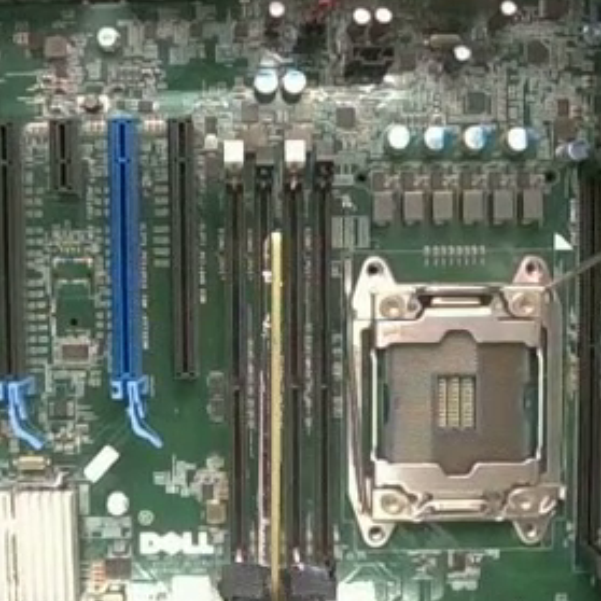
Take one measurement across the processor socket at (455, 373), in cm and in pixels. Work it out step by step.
Real size ≈ 8.4 cm
Edges: (454, 284), (457, 521)
Size in pixels = sqrt((457 - 454)^2 + (521 - 284)^2) = 237 px
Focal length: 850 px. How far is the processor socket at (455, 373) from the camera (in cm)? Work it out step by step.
Distance from the camera = focal length * real size / size in pixels = 850 * 8.4 / 237 = 30.1 cm
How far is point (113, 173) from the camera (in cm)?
29.4
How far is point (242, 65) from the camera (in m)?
0.30
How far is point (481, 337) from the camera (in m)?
0.30
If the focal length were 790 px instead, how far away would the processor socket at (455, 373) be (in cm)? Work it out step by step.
Distance from the camera = focal length * real size / size in pixels = 790 * 8.4 / 237 = 28.0 cm
